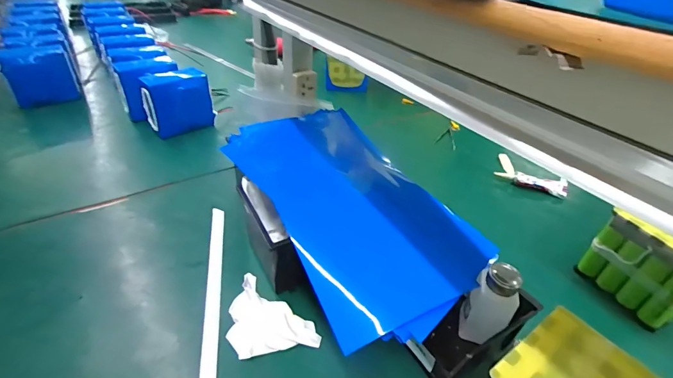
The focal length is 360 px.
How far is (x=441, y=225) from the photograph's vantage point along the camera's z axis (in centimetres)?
54.3

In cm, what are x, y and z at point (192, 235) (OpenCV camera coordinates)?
(-26.1, 8.4, 65.0)

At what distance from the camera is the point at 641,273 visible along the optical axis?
0.542 metres

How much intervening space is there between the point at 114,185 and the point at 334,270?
0.619 metres

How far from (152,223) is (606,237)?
80.5cm

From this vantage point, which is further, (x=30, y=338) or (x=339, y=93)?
(x=339, y=93)

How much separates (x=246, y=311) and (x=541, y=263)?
51.9 cm

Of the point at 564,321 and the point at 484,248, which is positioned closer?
the point at 564,321

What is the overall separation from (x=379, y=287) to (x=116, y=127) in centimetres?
111.2

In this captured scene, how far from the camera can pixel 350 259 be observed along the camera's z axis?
21.79 inches

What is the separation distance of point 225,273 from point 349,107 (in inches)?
30.56

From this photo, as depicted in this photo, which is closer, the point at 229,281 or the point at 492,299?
the point at 492,299

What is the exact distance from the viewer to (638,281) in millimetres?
548

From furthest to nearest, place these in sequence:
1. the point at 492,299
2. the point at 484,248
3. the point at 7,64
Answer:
1. the point at 7,64
2. the point at 484,248
3. the point at 492,299

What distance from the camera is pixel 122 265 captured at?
1.934ft

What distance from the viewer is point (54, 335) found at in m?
0.484

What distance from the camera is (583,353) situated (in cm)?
36.6

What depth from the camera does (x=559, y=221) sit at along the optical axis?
71.1 centimetres

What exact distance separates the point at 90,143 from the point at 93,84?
1.013ft

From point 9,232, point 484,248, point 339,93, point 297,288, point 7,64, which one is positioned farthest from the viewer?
point 339,93

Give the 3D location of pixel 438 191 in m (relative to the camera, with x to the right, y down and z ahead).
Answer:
(0.240, 0.007, 0.842)

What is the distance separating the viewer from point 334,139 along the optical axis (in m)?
0.638

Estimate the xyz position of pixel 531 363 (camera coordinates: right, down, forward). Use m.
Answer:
(0.192, 0.172, 0.352)
